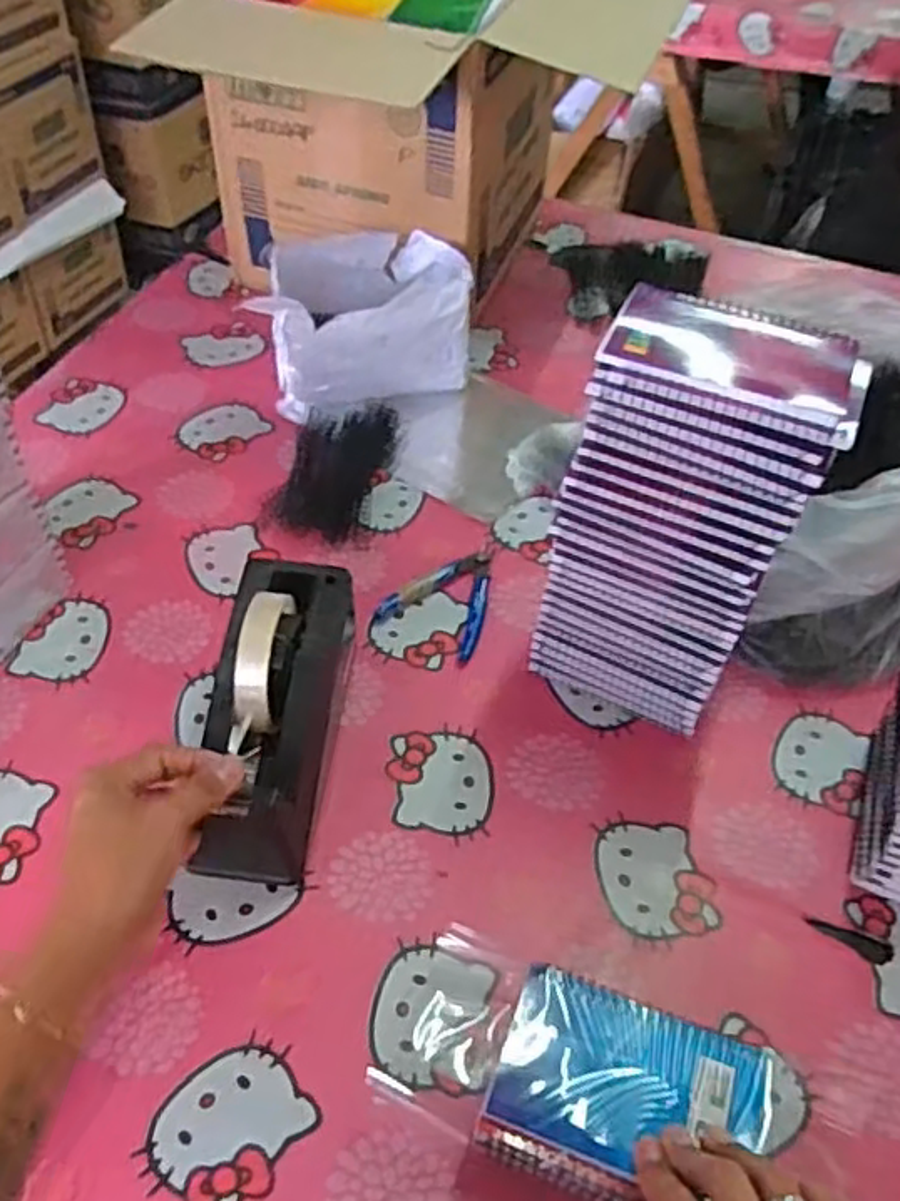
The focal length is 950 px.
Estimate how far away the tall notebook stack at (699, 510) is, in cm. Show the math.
Opposite edges: (748, 313), (628, 712)
Real size ≈ 27.8 cm
Apparent size = √((748 - 628)² + (712 - 313)²) = 417 px
Depth = focal length · real size / apparent size = 950 · 27.8 / 417 = 63.3 cm
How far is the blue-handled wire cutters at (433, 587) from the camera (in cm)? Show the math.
Opposite edges: (373, 612), (486, 612)
Real size ≈ 9.1 cm
Apparent size = 486 - 373 = 113 px
Depth = focal length · real size / apparent size = 950 · 9.1 / 113 = 76.5 cm
